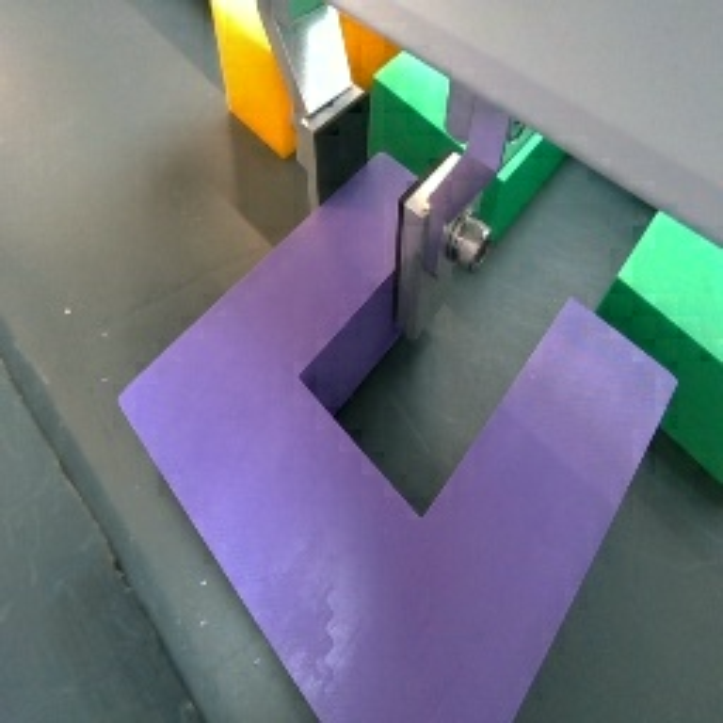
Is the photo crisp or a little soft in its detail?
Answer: A little soft
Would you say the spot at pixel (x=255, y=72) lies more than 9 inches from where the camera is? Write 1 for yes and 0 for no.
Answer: 0
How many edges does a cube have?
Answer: A cube has twelve edges.
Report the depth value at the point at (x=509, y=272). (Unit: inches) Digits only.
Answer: 6.7
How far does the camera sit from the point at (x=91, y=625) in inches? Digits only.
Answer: 4.0
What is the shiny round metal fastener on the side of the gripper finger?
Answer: Screw
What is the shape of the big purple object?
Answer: It is an angular U shape with an opening on one side.
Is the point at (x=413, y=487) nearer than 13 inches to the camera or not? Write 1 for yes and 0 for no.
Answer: 1
